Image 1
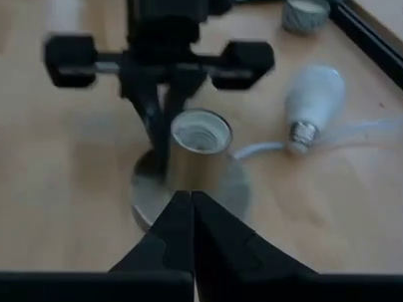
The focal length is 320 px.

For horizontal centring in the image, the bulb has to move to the left.
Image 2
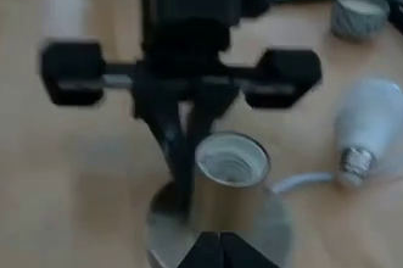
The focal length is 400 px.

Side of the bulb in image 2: right.
